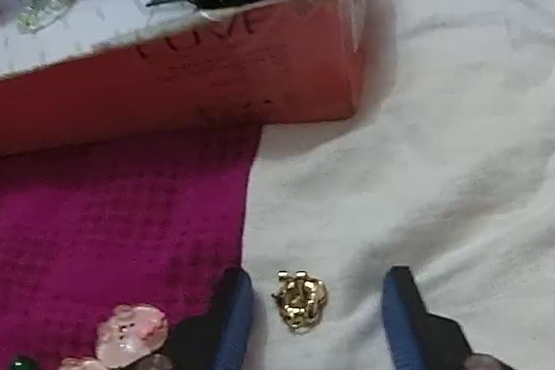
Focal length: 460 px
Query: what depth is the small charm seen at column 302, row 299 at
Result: Roughly 4.5 inches.
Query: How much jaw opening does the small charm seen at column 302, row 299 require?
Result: Roughly 0.5 inches.
